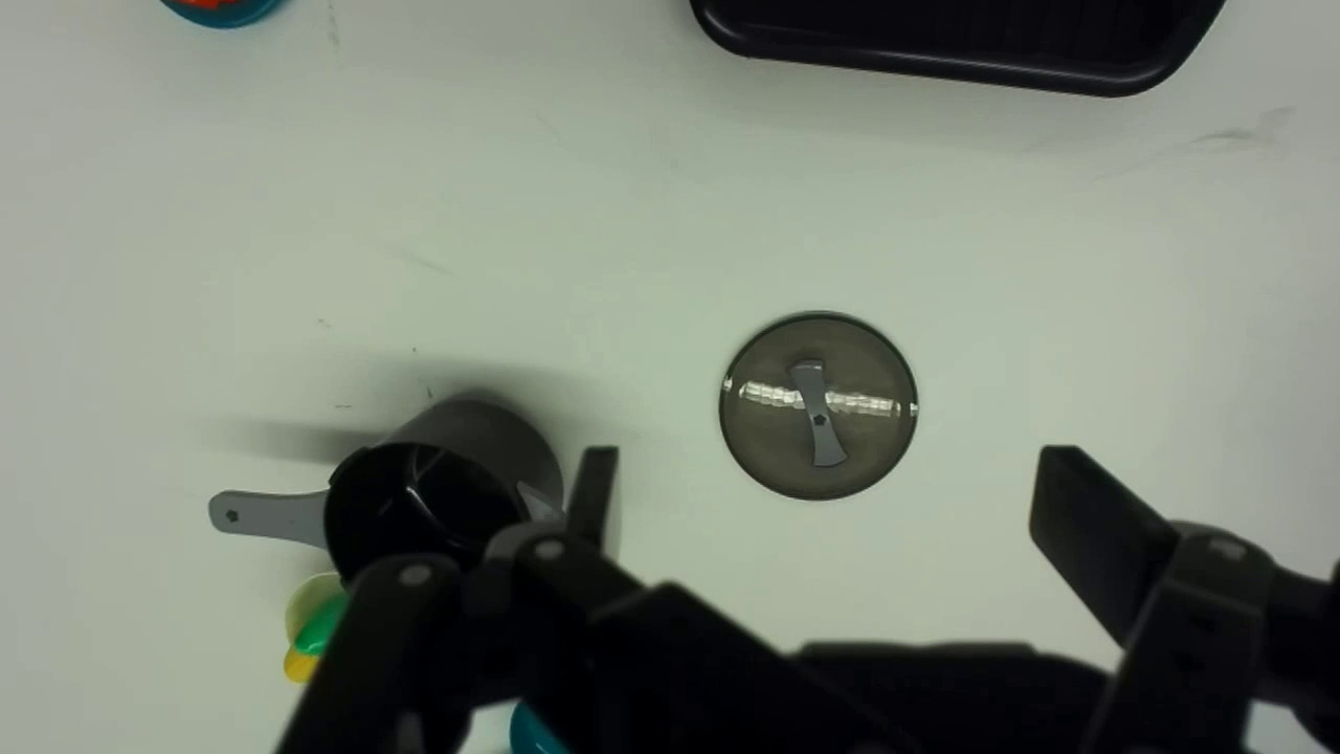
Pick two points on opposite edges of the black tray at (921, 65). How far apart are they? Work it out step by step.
Actual span ≈ 21.8 cm
Edges: (723, 48), (1195, 48)
Span in pixels = 1195 − 723 = 472 px
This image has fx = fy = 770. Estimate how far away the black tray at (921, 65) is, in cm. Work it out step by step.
Distance = focal length × actual span / span in pixels = 770 × 21.8 / 472 = 35.6 cm
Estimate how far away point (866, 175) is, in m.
0.409
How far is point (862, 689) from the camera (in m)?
0.088
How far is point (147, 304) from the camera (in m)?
0.473
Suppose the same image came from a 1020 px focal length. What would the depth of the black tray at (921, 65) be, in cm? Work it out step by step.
Distance = focal length × actual span / span in pixels = 1020 × 21.8 / 472 = 47.1 cm
